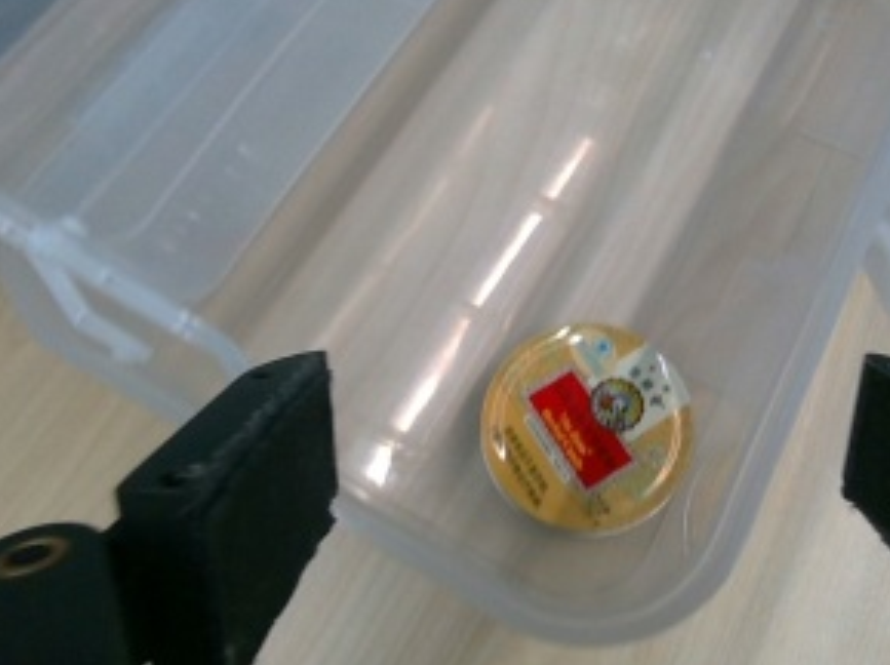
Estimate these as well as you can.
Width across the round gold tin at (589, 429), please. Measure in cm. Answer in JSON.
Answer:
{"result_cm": 6.8}
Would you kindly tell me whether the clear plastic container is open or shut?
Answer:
It is open.
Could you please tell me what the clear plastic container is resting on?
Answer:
A pale wood-grain surface.
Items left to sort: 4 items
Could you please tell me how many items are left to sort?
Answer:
There are 4 items left to sort.
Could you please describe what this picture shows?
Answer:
A clear plastic container on a pale wood-grain surface holds a round gold item with a red label, with dark gripper fingers at the edges of the view.
